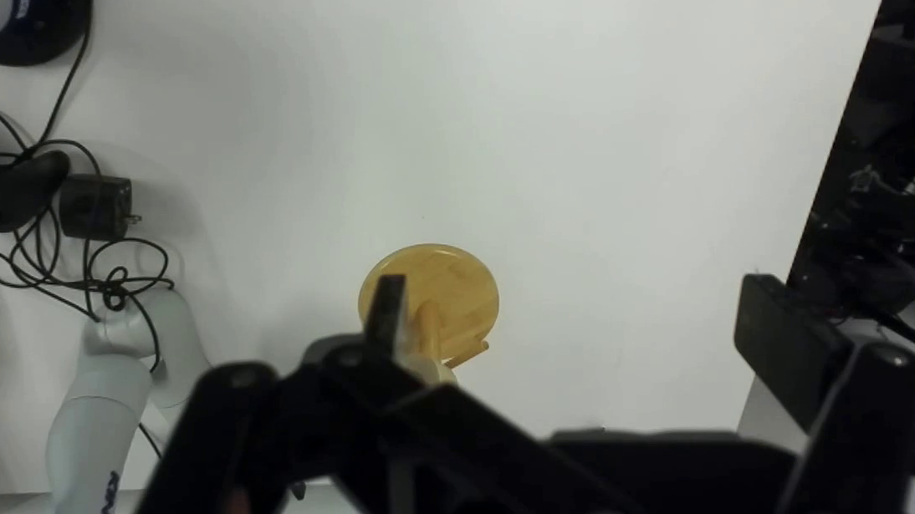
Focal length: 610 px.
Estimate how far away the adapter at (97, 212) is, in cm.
64.8
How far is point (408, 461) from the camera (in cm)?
9.4
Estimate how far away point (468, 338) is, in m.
0.744
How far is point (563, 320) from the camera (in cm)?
75.6
